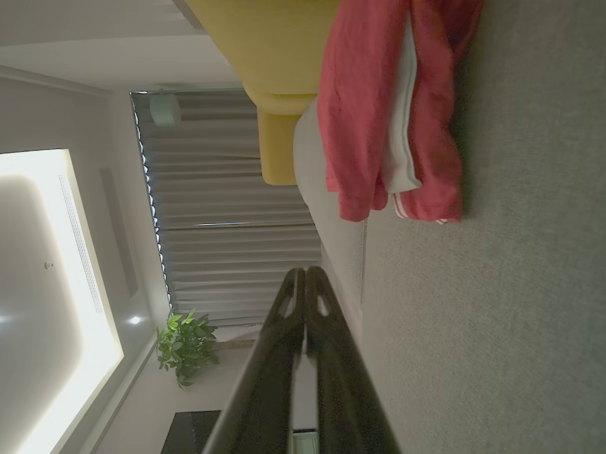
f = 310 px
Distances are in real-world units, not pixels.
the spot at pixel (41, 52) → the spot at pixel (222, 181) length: 2.11 metres
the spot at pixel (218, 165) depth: 3.71 metres
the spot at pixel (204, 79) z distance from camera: 2.89 metres
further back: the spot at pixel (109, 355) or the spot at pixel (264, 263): the spot at pixel (264, 263)
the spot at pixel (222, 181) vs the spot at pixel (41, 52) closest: the spot at pixel (41, 52)
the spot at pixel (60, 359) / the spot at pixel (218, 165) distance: 2.48 metres
